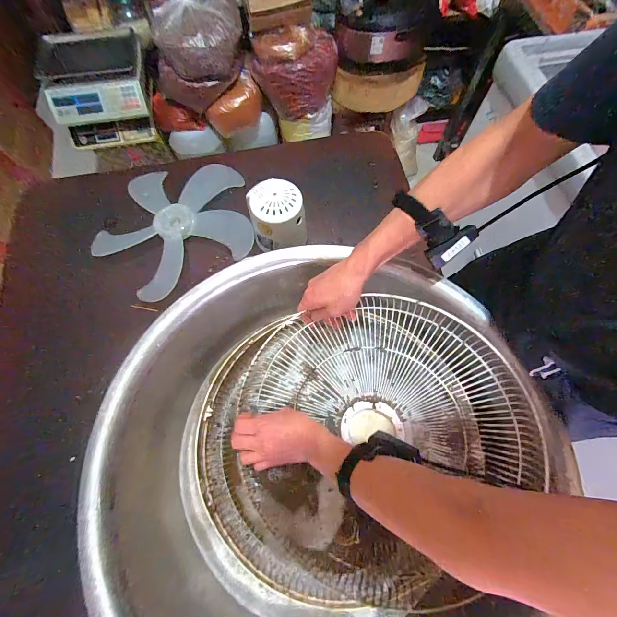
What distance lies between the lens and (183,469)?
53.6cm

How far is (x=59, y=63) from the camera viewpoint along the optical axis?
1.026 m

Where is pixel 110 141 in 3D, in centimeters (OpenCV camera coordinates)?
(-75.4, -63.7, 117.6)

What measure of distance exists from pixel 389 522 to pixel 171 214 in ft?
2.280

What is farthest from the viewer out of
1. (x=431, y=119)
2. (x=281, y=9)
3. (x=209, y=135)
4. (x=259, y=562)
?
(x=431, y=119)

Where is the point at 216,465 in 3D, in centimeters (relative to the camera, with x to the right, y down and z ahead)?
(-15.8, 26.9, 53.1)

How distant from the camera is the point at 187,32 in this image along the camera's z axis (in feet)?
3.168

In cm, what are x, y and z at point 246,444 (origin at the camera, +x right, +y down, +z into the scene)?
(-9.7, 21.1, 48.1)

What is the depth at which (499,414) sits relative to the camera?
434 mm

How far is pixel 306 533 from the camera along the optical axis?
0.496 meters

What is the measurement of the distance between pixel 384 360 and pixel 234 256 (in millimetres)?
386

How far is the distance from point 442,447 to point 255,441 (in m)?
0.288

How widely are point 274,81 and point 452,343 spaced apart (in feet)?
3.738

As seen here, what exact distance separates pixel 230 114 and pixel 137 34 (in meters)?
0.410

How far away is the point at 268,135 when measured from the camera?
130.6 centimetres

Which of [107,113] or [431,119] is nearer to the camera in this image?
[107,113]

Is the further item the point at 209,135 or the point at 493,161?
the point at 209,135

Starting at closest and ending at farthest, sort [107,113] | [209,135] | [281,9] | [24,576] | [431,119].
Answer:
[24,576]
[281,9]
[107,113]
[209,135]
[431,119]

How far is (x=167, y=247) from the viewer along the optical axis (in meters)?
0.669

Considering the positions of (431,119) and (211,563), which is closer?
(211,563)

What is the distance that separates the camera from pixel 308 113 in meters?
1.180

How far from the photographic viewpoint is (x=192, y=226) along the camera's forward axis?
2.228 feet

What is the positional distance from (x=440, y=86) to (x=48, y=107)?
1600 mm
